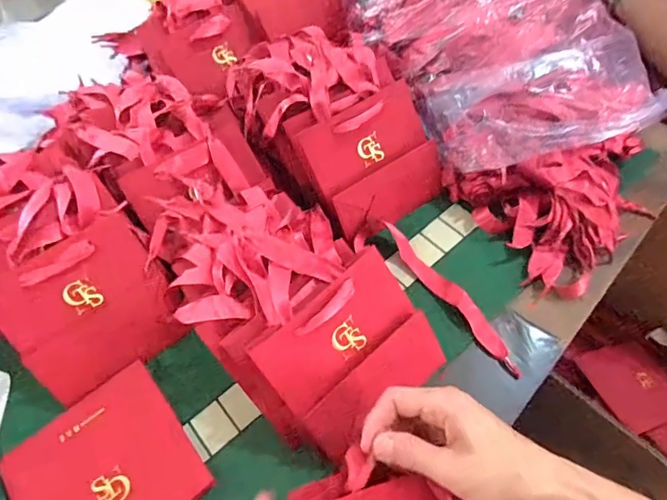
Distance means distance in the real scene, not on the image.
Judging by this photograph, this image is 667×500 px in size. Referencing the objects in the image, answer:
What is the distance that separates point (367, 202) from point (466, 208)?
0.12 m

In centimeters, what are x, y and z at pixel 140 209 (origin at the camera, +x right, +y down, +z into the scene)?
(-19.7, -4.2, 46.2)

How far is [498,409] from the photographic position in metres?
0.43

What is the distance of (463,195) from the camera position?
20.49 inches

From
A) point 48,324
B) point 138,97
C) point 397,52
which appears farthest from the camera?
point 397,52

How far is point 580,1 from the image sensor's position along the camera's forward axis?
542mm

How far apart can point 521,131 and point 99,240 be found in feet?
1.44

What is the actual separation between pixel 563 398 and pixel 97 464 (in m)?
0.48

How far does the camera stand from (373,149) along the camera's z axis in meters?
0.49

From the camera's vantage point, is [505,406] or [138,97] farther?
[138,97]

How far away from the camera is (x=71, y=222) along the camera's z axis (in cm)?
42.6

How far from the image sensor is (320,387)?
37.6 cm

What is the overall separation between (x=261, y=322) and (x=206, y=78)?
0.37 m

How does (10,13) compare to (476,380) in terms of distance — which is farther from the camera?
(10,13)

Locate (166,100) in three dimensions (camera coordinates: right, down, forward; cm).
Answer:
(-18.6, -16.7, 50.6)

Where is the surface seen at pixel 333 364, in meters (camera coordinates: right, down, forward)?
(0.000, 0.096, 0.380)

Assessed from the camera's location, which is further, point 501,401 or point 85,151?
point 85,151

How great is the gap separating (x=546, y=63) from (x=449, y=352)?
12.44 inches

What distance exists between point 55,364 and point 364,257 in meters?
0.30

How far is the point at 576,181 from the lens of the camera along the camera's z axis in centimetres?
46.1

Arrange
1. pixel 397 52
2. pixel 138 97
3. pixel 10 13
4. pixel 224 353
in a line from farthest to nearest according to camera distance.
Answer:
pixel 10 13 → pixel 397 52 → pixel 138 97 → pixel 224 353

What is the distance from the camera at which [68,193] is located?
0.43m

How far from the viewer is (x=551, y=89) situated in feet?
1.53
